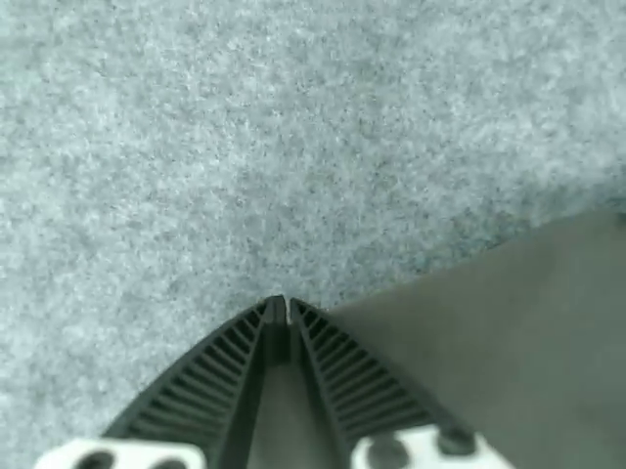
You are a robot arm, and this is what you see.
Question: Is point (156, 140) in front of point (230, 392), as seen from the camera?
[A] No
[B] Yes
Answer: [A]

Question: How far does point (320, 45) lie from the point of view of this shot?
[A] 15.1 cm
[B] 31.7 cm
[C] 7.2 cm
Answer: [A]

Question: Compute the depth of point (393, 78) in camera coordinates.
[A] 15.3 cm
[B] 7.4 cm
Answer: [A]

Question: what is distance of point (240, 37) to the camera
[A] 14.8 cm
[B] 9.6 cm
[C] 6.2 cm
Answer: [A]

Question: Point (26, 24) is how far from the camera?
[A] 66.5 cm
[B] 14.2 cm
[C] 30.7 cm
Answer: [B]

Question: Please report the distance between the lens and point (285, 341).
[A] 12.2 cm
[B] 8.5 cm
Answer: [A]

